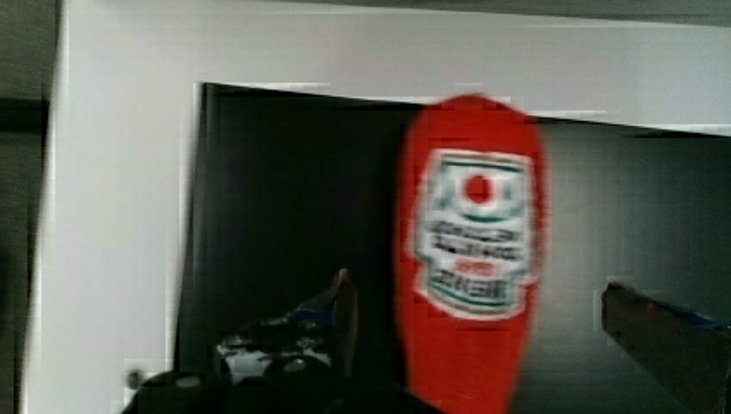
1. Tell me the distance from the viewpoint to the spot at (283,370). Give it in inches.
4.0 inches
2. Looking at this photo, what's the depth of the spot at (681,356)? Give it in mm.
131 millimetres
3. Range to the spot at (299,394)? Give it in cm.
9.3 centimetres
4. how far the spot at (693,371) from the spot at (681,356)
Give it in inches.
0.2 inches
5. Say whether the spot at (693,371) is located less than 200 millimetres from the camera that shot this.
yep
